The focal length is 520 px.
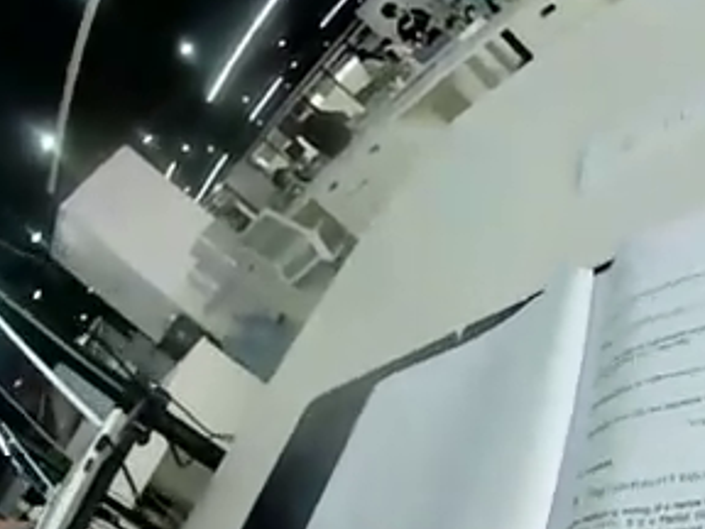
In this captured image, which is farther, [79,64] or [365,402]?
[79,64]

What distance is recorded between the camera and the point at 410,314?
416 mm

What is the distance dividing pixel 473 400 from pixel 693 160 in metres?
0.187

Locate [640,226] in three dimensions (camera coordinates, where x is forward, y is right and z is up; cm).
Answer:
(24.5, 15.0, 2.7)

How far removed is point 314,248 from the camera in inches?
127.26

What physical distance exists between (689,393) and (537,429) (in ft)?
0.221

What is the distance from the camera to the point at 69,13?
284.0 centimetres

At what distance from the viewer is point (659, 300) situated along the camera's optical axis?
18.0cm

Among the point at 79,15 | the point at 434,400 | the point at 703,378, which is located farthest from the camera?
the point at 79,15

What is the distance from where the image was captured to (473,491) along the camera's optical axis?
0.634 feet

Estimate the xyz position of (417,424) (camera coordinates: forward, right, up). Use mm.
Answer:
(275, 36, -88)

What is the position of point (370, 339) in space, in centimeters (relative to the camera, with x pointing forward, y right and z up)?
(44.9, 1.6, -6.5)

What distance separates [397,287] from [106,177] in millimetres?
4735

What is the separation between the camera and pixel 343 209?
9.559 feet

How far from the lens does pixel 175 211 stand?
4.577 metres

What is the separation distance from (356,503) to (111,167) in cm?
502.2

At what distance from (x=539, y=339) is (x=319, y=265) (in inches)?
122.39

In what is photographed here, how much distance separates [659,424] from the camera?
13.8cm

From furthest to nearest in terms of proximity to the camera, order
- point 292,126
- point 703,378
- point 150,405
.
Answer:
point 292,126 > point 150,405 > point 703,378

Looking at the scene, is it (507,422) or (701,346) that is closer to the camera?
(701,346)

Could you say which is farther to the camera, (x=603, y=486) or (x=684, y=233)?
(x=684, y=233)

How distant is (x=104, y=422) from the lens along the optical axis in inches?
17.61

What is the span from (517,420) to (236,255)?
3636mm
